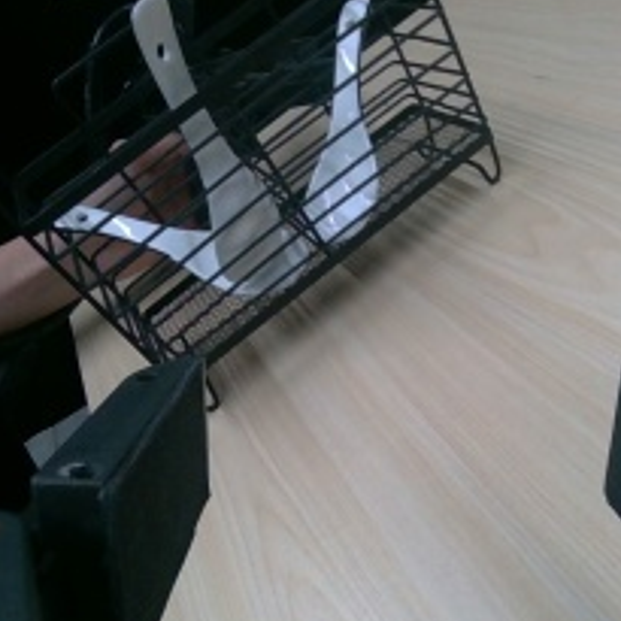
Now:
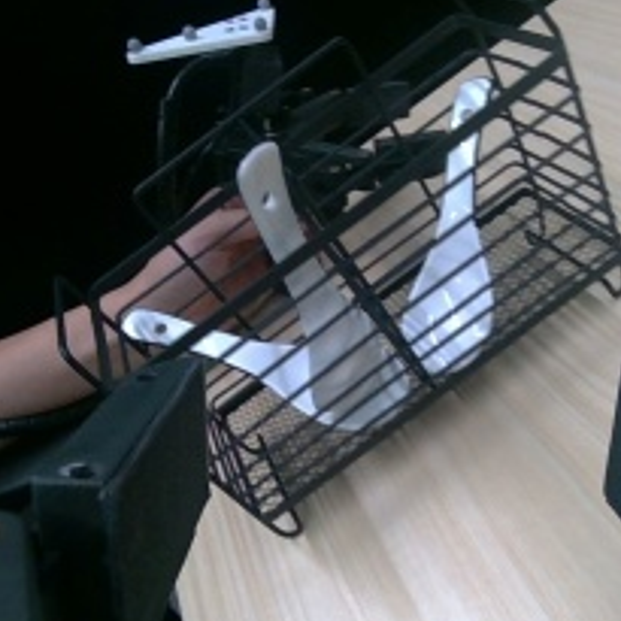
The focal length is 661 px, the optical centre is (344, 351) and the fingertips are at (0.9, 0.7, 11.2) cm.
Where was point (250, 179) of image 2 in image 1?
[144, 24]
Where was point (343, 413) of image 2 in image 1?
[241, 277]
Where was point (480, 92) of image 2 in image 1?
[361, 7]
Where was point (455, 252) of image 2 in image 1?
[349, 149]
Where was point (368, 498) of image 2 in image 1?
[275, 366]
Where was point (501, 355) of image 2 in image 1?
[388, 230]
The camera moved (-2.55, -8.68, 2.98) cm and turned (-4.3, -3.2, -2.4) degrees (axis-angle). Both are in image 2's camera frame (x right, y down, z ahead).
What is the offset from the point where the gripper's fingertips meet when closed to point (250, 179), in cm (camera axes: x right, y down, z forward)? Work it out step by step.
Match in image 1: (144, 24)
Lens distortion: small
With the camera's turn undone = (144, 24) rotated by (4.3, 3.2, 2.4) degrees = (191, -42)
Disparity in y = -42 − 179 = -221 px
Pixels from centre = -42 − 351 = -393 px
Depth = (focal length × move down − pixels from centre × move ahead) / disparity = (661 × (-8.68) − (-393) × 2.98) / (-221) = (-5737.48 − (-1171.14)) / (-221) = -4566.34 / (-221) = 20.7 cm
Right of the camera = (x − centre x) × depth / focal length = (250 − 344) × 20.7 / 661 = -2.9 cm
Down from the camera = (y − centre y) × depth / focal length = (179 − 351) × 20.7 / 661 = -5.4 cm
Offset = (right, down, depth) − fingertips = (-2.9, -5.4, 20.7) − (0.9, 0.7, 11.2) = (-3.8, -6.1, 9.5) cm
Would the fingertips close on that exact spot? no
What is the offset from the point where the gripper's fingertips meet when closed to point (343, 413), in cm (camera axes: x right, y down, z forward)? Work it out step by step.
Match in image 1: (241, 277)
Lens distortion: small
With the camera's turn undone = (241, 277) rotated by (4.3, 3.2, 2.4) degrees = (282, 223)
Disparity in y = 223 − 413 = -190 px
Pixels from centre = 223 − 351 = -128 px
Depth = (focal length × move down − pixels from centre × move ahead) / disparity = (661 × (-8.68) − (-128) × 2.98) / (-190) = (-5737.48 − (-381.44)) / (-190) = -5356.04 / (-190) = 28.2 cm
Right of the camera = (x − centre x) × depth / focal length = (343 − 344) × 28.2 / 661 = 0.0 cm
Down from the camera = (y − centre y) × depth / focal length = (413 − 351) × 28.2 / 661 = 2.6 cm
Offset = (right, down, depth) − fingertips = (0.0, 2.6, 28.2) − (0.9, 0.7, 11.2) = (-0.9, 1.9, 17.0) cm
Would the fingertips close on that exact spot? no
